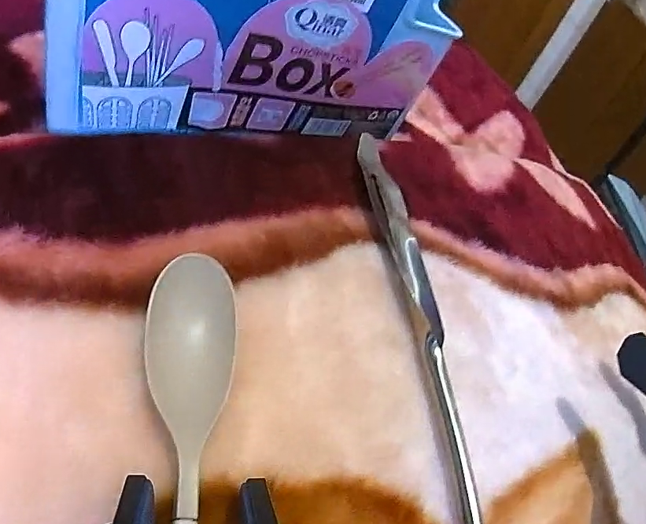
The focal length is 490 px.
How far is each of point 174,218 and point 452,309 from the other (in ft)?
0.38

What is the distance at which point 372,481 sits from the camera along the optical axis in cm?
13.6

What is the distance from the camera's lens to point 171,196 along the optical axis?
0.568ft

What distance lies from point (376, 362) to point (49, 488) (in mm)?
111

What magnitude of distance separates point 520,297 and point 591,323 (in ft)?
0.20

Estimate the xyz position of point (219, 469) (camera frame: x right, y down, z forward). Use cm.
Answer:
(-2.7, 5.6, 12.1)

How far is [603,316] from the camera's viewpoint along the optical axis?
255 millimetres

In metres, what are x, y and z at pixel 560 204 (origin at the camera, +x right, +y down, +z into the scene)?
(0.168, -0.047, 0.312)

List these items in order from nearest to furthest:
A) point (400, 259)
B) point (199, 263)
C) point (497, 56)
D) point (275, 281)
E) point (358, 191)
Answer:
point (199, 263)
point (275, 281)
point (400, 259)
point (358, 191)
point (497, 56)

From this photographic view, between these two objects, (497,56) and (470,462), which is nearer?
(470,462)

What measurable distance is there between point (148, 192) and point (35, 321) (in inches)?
2.62

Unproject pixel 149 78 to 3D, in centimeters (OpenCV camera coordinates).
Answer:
(-6.3, -7.6, 17.5)

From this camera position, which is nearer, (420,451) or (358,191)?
(420,451)

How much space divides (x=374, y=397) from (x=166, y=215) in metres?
0.10

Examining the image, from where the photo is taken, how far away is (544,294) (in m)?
0.24

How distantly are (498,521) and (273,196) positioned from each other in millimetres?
148

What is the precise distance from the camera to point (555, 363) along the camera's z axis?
0.682 ft

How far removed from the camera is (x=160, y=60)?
0.17m

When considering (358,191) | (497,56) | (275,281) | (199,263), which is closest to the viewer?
(199,263)

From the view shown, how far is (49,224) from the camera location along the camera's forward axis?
0.14 m

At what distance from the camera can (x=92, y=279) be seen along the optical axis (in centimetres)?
13.9

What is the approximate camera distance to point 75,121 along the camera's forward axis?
0.593 feet

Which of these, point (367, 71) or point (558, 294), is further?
point (558, 294)
